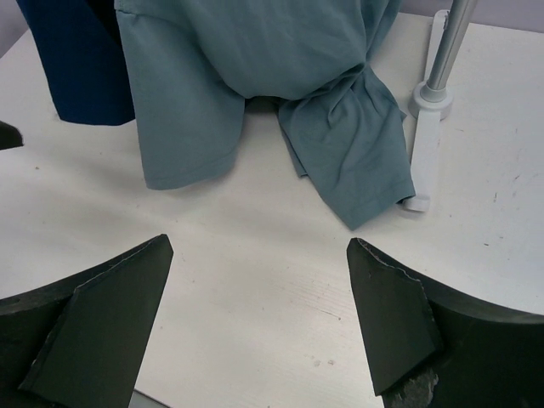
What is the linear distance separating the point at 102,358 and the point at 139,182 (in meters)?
0.437

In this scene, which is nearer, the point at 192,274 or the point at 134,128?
the point at 192,274

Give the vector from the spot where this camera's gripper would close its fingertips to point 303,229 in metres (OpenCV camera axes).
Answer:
(0.046, 0.011, 0.286)

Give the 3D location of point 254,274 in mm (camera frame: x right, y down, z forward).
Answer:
(-22, 81, 417)

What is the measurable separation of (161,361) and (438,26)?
0.651 m

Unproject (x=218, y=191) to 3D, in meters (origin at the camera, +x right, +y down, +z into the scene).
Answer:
(-0.077, -0.025, 0.473)

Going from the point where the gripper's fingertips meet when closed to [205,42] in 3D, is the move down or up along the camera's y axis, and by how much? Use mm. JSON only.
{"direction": "up", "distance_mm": 181}

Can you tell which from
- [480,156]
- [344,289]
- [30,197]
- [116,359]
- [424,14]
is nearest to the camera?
[116,359]

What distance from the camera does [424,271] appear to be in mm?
397

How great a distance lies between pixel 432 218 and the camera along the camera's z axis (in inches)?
16.67

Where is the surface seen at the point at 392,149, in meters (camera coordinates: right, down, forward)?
(0.154, -0.077, 0.425)

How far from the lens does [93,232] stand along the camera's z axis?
46.7cm

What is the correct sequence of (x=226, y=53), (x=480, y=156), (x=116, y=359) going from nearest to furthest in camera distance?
(x=116, y=359) < (x=226, y=53) < (x=480, y=156)

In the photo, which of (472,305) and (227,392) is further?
(227,392)

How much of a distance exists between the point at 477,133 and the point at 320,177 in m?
0.237

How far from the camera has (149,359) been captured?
0.387 meters

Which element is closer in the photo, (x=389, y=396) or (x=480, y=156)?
(x=389, y=396)

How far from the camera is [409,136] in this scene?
18.71 inches

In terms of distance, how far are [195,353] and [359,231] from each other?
247mm

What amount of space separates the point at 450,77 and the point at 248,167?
350mm

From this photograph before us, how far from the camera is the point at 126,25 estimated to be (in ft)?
0.868

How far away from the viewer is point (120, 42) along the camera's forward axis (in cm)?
29.9

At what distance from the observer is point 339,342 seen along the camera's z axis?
373 millimetres

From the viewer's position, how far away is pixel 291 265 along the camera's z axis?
0.417 m

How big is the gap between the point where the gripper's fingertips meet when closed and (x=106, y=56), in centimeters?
26.0

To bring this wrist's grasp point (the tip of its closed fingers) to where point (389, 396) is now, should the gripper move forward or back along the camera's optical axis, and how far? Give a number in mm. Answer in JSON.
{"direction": "back", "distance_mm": 48}

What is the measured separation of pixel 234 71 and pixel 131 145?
24.6cm
